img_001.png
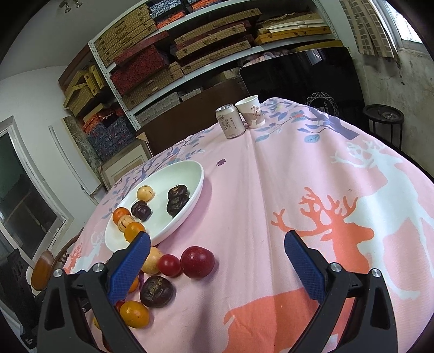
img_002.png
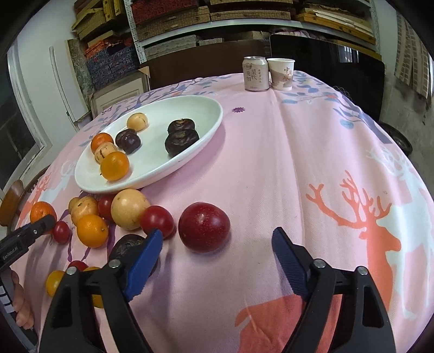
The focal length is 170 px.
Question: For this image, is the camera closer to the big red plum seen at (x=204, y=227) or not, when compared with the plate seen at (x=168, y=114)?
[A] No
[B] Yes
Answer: B

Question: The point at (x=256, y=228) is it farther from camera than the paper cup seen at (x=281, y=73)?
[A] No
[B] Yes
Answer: A

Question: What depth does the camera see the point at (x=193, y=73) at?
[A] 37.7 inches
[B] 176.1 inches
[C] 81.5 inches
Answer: A

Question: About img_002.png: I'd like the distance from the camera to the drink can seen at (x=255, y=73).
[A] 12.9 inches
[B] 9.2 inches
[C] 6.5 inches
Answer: A

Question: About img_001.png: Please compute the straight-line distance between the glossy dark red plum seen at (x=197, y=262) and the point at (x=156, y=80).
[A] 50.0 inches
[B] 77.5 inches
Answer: A

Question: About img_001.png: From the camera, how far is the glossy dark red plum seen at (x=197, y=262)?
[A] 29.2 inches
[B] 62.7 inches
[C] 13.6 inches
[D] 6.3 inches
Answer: D

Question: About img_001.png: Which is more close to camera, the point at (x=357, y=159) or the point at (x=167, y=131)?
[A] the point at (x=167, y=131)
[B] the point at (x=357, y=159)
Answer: B

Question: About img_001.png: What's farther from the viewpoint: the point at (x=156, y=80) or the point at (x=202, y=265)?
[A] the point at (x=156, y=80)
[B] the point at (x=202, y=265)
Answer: A

